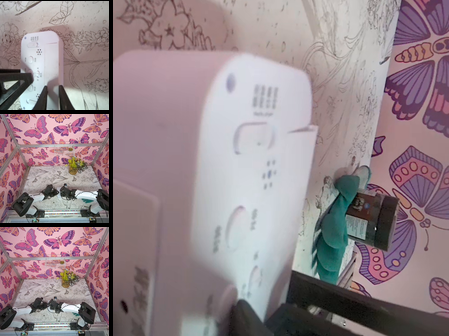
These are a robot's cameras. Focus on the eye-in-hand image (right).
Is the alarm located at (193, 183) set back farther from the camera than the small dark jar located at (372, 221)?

no

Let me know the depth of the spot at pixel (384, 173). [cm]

Looks like 70.6cm.

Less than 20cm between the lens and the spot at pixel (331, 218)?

no

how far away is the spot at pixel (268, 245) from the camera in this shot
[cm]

Its depth is about 11.4cm.

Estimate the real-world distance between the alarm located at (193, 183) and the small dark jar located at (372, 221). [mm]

I get 423mm.

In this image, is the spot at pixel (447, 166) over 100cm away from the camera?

no

